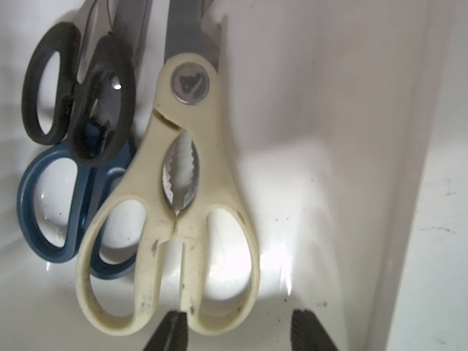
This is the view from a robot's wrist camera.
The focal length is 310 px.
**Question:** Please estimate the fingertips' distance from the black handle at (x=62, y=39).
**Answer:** 12.7 centimeters

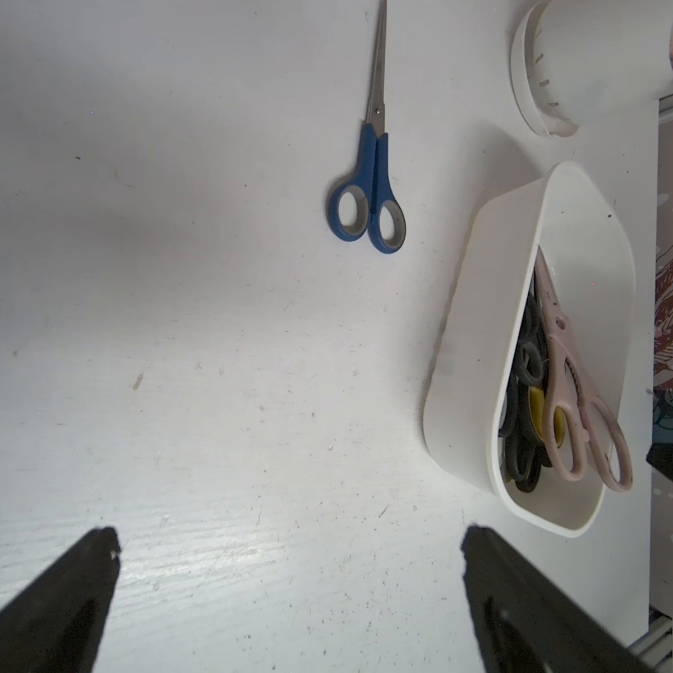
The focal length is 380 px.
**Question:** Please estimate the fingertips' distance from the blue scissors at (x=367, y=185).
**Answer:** 21.6 centimeters

